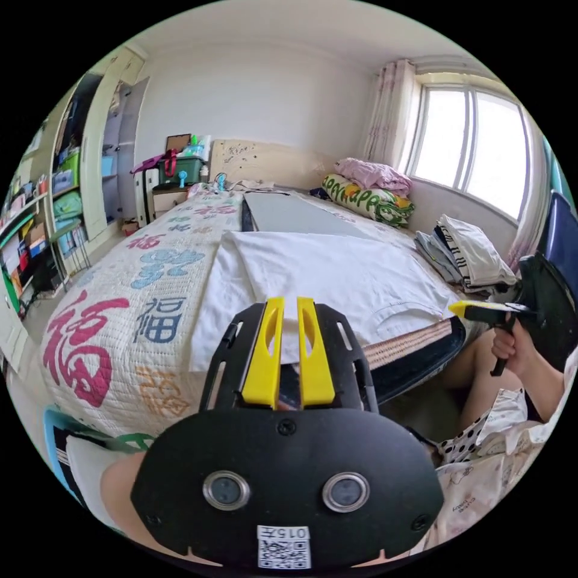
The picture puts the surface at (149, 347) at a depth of 21.4 centimetres.
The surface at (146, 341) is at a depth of 22.0 centimetres.
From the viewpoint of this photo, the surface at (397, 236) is 125.6 centimetres away.
